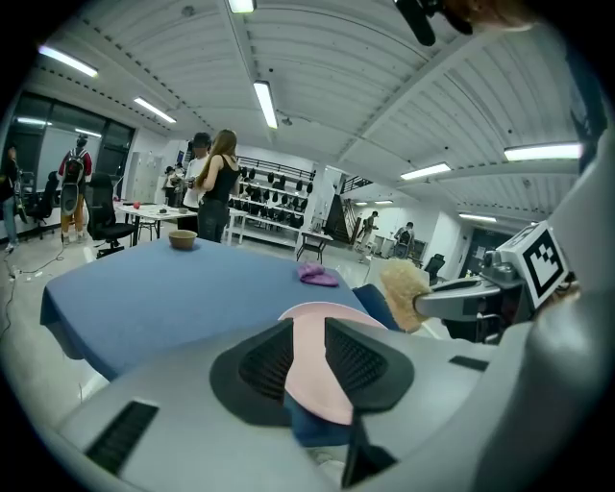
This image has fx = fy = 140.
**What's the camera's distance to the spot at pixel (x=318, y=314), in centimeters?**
29.5 cm.

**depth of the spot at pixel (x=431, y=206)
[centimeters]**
349.7 cm.

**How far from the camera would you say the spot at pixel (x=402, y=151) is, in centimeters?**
226.6 cm.

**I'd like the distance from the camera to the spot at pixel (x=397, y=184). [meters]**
3.637 m.

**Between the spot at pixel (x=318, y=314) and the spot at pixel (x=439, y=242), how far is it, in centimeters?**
504.8 cm.

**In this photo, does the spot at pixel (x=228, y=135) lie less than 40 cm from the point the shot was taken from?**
No.

